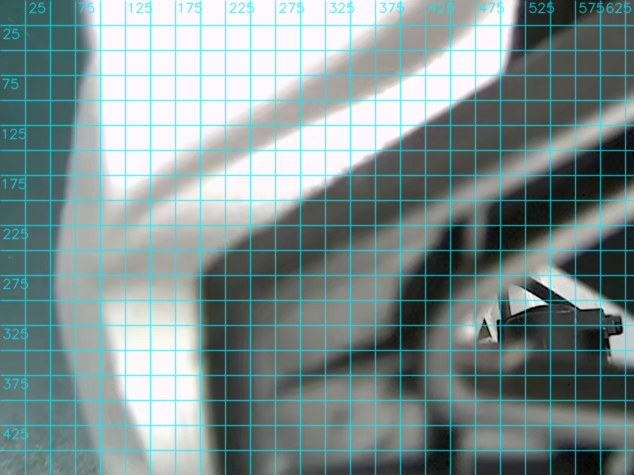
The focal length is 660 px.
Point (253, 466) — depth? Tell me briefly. It's 5.9 centimeters away.
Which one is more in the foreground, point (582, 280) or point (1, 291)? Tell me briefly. Point (582, 280) is closest.
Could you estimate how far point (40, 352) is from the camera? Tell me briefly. The depth is 27.9 centimeters.
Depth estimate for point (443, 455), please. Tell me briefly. It's roughly 6.4 centimeters from the lens.
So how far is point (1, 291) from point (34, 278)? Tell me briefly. About 1.4 centimeters apart.
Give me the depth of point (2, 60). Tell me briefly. 27.6 centimeters from the camera.
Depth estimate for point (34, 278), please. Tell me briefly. I'd say 27.9 centimeters.
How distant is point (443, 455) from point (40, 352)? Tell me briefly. About 24.7 centimeters, straight-line.
